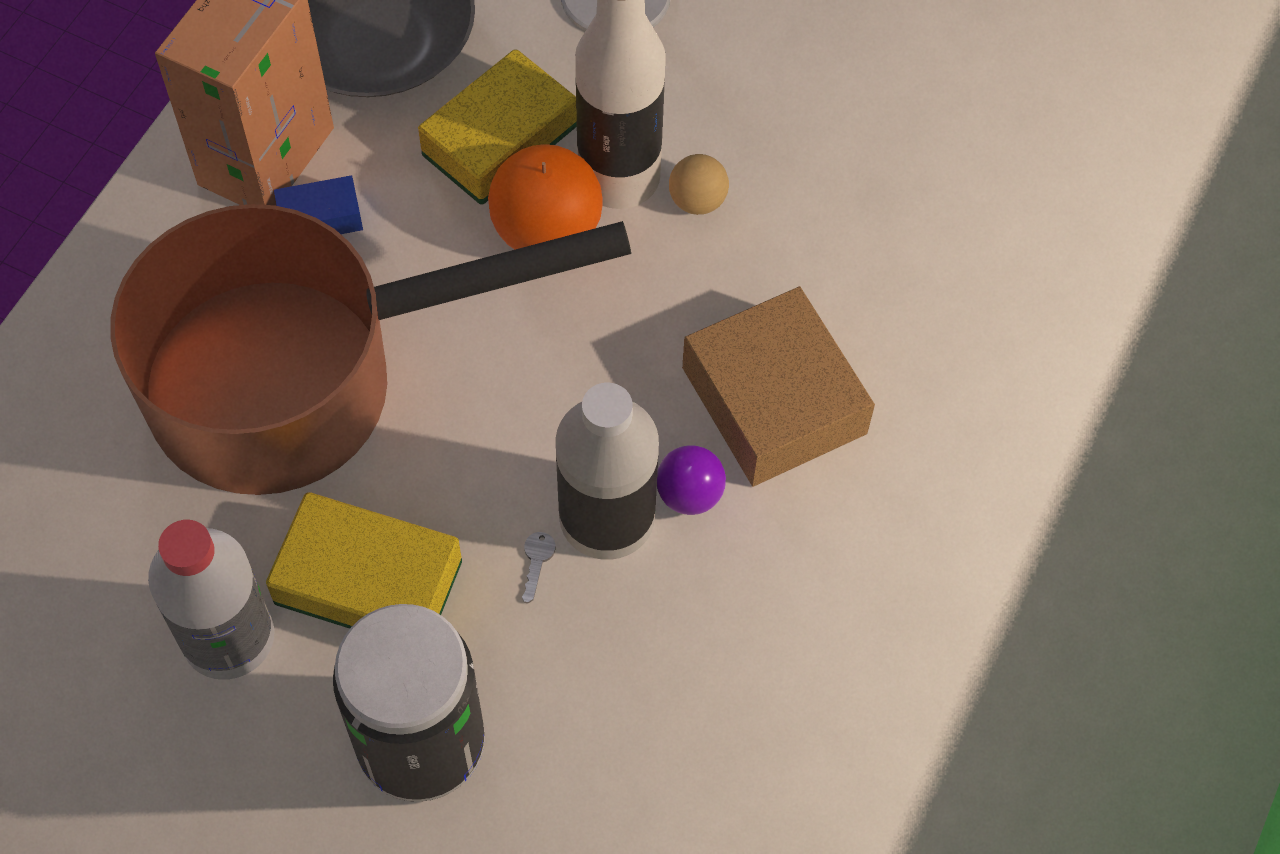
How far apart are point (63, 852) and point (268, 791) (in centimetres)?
12.7

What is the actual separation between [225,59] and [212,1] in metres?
0.049

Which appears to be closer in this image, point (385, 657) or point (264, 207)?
point (385, 657)

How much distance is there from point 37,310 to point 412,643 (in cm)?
43.7

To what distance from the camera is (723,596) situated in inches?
51.23

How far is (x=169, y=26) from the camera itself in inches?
90.38

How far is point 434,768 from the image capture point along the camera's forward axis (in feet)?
3.870

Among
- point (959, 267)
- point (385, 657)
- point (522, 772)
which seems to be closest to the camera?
point (385, 657)

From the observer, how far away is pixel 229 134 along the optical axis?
53.01 inches

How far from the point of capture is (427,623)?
3.741ft

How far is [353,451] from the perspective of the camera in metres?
1.338

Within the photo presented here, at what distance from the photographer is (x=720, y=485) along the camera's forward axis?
1.301m

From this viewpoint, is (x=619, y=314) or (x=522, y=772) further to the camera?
(x=619, y=314)

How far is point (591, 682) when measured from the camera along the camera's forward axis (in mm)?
1273

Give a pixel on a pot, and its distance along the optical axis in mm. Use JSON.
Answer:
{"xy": [283, 338], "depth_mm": 1379}

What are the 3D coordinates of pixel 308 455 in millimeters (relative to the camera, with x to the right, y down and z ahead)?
(-215, 18, 1297)

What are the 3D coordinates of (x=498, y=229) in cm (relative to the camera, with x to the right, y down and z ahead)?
(-9.8, -13.7, 138.3)

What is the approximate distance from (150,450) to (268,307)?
130 mm
